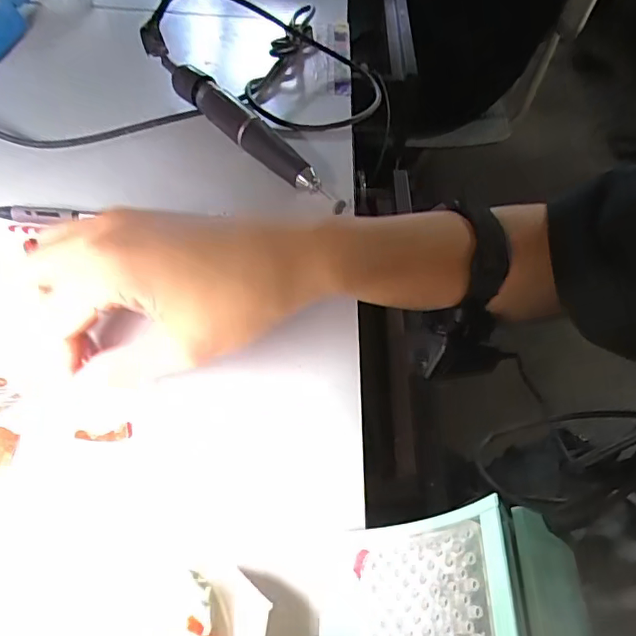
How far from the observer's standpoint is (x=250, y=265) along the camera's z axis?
9.23 inches

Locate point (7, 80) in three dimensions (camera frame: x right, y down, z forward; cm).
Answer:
(-32.2, -24.4, 57.3)

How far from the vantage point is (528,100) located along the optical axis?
125.5cm

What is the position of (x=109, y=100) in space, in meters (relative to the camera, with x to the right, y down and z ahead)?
(-0.235, -0.245, 0.619)

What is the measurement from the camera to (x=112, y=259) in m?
0.220

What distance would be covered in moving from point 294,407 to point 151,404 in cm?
7.5

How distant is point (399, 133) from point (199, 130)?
802 millimetres

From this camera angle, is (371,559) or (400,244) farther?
(400,244)

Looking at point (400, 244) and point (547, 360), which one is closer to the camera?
point (400, 244)

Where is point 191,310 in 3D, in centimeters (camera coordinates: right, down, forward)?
(-5.6, -0.2, 23.1)

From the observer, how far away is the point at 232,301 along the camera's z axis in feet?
0.765

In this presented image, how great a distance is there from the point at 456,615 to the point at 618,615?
0.575ft

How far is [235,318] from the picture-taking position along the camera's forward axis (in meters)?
0.236

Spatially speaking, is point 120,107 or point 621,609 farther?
point 120,107

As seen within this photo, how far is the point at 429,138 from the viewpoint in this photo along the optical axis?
1.194m

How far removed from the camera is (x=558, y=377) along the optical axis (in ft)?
1.537

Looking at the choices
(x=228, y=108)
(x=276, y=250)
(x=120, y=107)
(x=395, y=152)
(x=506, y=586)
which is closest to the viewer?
(x=506, y=586)

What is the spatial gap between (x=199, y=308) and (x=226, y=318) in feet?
0.041

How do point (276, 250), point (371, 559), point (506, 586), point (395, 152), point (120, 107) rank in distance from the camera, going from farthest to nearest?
point (395, 152)
point (120, 107)
point (276, 250)
point (371, 559)
point (506, 586)

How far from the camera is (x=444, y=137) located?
1.210 m

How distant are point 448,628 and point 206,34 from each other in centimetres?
66.6

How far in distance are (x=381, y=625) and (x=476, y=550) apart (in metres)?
0.053

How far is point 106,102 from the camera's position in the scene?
2.030 ft
